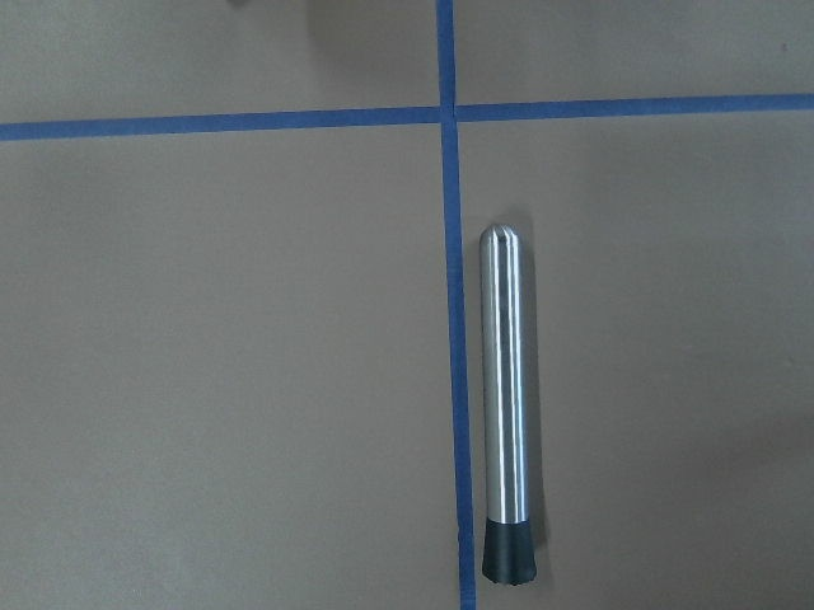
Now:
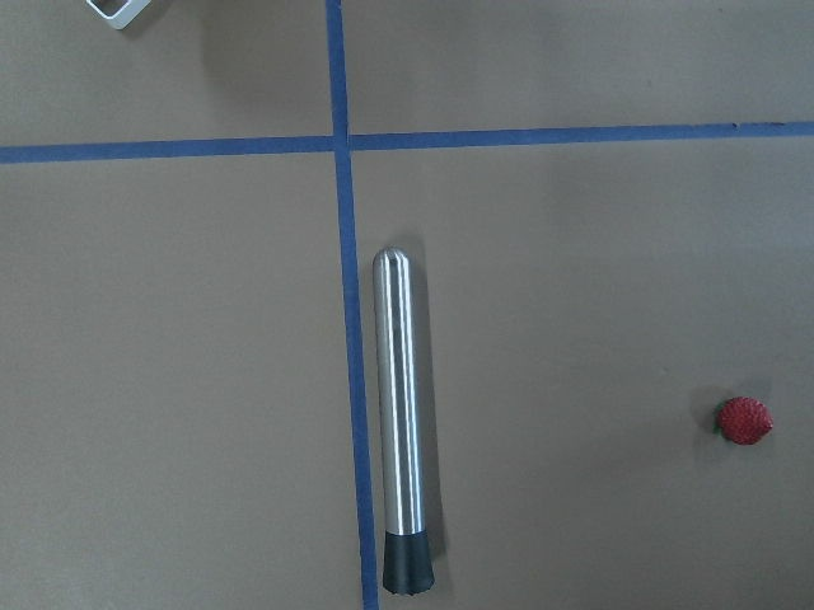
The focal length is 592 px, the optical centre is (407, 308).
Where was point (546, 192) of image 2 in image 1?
[665, 166]
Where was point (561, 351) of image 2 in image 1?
[677, 337]
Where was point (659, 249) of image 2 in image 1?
[789, 229]
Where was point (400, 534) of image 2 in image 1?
[502, 522]
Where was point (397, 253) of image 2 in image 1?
[506, 231]
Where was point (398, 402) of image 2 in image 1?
[504, 386]
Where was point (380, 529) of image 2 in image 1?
[481, 516]
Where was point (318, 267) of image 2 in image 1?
[422, 244]
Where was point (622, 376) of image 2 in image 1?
[742, 366]
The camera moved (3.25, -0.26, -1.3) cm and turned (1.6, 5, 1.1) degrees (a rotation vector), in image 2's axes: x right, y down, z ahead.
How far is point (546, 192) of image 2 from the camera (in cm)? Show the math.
Same point in image 1: (665, 166)
Lens distortion: small
Without the rotation = (665, 166) rotated by (-1.6, -5, -1.1) degrees = (602, 183)
Shift in x = 602 - 546 = 56 px
Pixels from centre = 602 - 407 = 195 px
Depth = (focal length × move right - pixels from centre × move ahead) / shift = (592 × 3.25 - 195 × (-1.3)) / 56 = (1924 - (-253.5)) / 56 = 2177.5 / 56 = 38.9 cm
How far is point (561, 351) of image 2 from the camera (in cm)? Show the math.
Same point in image 1: (677, 337)
Lens distortion: small
Without the rotation = (677, 337) rotated by (-1.6, -5, -1.1) degrees = (618, 348)
Shift in x = 618 - 561 = 57 px
Pixels from centre = 618 - 407 = 211 px
Depth = (focal length × move right - pixels from centre × move ahead) / shift = (592 × 3.25 - 211 × (-1.3)) / 57 = (1924 - (-274.3)) / 57 = 2198.3 / 57 = 38.6 cm
